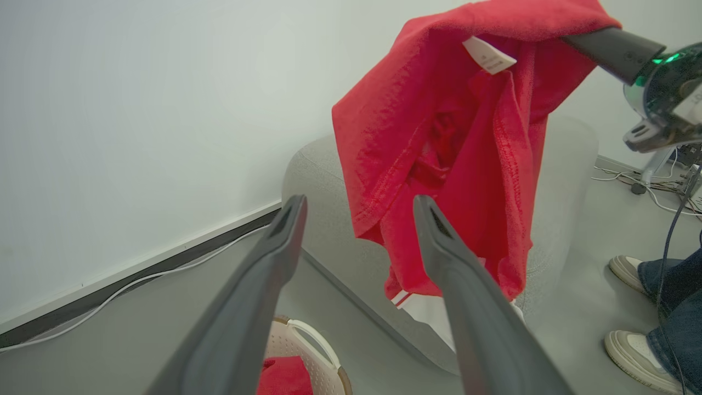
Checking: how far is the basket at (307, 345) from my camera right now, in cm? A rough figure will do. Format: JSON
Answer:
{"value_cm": 40}
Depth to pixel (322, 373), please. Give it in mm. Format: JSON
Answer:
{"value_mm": 398}
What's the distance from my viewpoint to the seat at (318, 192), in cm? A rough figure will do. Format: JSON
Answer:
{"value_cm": 50}
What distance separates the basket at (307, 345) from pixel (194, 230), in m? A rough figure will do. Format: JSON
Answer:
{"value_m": 0.41}
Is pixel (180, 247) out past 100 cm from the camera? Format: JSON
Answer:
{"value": false}
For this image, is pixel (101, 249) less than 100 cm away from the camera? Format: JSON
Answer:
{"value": true}
